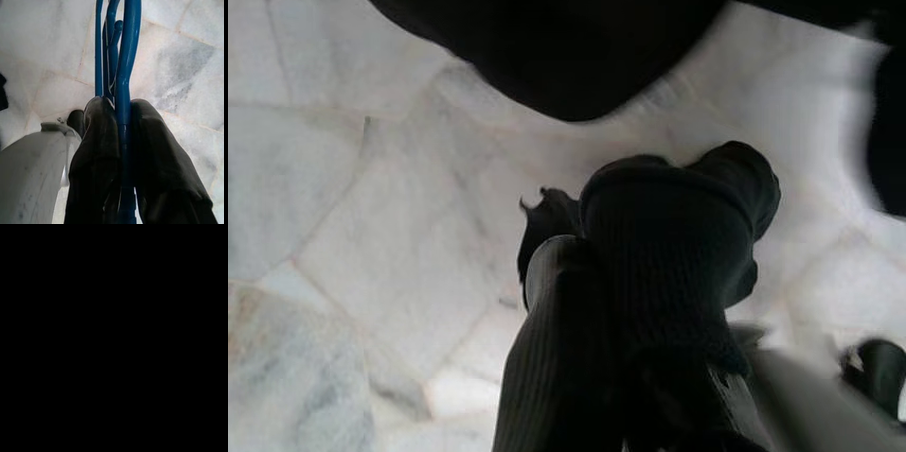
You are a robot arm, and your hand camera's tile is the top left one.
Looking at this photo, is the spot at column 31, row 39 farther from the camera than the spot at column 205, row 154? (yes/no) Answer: no
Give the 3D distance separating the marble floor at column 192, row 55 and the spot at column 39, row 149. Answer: 0.605 meters
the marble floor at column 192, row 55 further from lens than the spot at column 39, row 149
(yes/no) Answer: yes
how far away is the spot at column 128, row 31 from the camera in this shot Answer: 0.081 meters
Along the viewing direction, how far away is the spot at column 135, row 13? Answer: 0.081 meters
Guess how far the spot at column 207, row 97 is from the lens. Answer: 0.657 meters
